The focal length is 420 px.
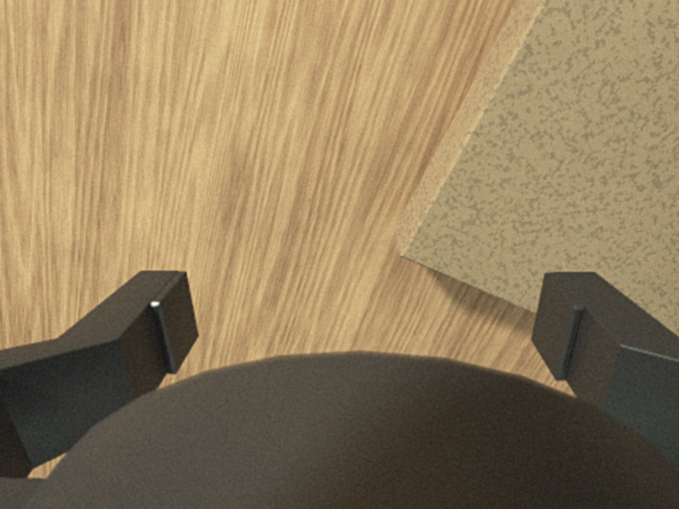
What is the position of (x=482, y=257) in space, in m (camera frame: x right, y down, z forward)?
(0.043, 0.001, 0.126)

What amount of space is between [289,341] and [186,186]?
2.90 inches

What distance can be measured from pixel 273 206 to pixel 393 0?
0.243 feet

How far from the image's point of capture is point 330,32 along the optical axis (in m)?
0.125

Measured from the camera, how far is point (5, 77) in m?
0.136

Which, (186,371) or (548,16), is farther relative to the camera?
(186,371)

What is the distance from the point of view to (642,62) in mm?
102

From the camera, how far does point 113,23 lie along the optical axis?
0.128 m

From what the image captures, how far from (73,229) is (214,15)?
0.094 m

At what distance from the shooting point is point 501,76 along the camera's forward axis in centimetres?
10.6

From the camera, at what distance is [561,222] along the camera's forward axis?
0.120m

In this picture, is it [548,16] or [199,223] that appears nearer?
[548,16]

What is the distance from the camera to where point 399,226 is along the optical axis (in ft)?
0.472

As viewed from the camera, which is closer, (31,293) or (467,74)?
(467,74)

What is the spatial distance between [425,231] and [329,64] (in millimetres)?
59

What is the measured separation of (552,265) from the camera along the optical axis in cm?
12.6

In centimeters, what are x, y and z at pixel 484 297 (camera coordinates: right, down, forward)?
(5.6, 1.6, 16.0)
